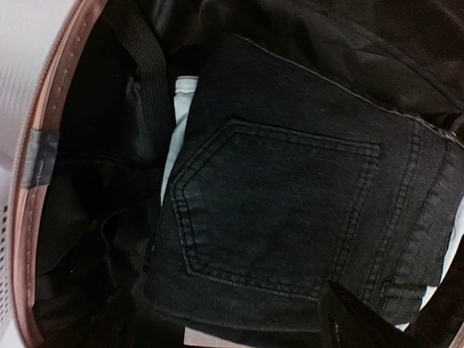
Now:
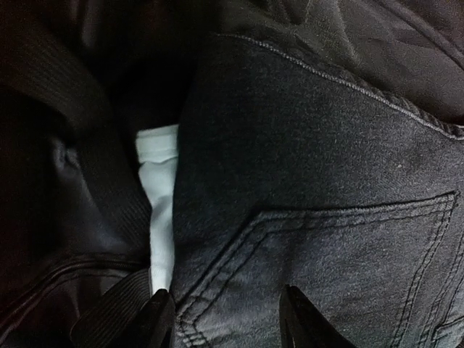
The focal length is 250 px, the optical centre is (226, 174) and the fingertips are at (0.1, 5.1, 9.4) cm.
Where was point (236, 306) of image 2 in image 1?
[211, 181]
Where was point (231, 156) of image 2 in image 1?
[222, 87]
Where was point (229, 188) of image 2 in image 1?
[217, 103]
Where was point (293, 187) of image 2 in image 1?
[251, 108]
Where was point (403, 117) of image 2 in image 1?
[330, 84]
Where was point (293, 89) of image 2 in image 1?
[257, 60]
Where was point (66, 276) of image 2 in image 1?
[108, 162]
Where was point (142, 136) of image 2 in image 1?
[180, 78]
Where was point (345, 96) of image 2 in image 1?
[287, 67]
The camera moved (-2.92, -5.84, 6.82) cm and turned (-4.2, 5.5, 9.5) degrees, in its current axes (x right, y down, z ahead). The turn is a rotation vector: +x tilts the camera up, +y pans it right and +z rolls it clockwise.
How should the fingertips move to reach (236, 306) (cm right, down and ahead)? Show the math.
Same point in image 1: (211, 181)
Lens distortion: too large to triangulate
Estimated depth ≈ 9.0 cm
Right of the camera ≈ 0.4 cm
Down from the camera ≈ 5.2 cm
Offset = (right, down, depth) - fingertips = (0.4, 5.2, 9.0) - (0.1, 5.1, 9.4) = (0.3, 0.1, -0.4) cm
Between the fingers? yes
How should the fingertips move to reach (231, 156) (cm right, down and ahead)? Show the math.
Same point in image 1: (222, 87)
Lens distortion: small
With the camera's turn undone = (222, 87) rotated by (4.2, -5.5, -9.5) degrees = (181, 69)
Disparity in y = 69 - 156 = -87 px
Pixels from centre = 69 - 174 = -105 px
Depth = (focal length · move down - pixels from centre · move ahead) / disparity = (250 · (-5.84) - (-105) · 6.82) / (-87) = (-1460 - (-716.1)) / (-87) = -743.9 / (-87) = 8.6 cm
Right of the camera = (x - centre x) · depth / focal length = (231 - 226) · 8.6 / 250 = 0.2 cm
Down from the camera = (y - centre y) · depth / focal length = (156 - 174) · 8.6 / 250 = -0.6 cm
Offset = (right, down, depth) - fingertips = (0.2, -0.6, 8.6) - (0.1, 5.1, 9.4) = (0.1, -5.7, -0.8) cm
Between the fingers? no
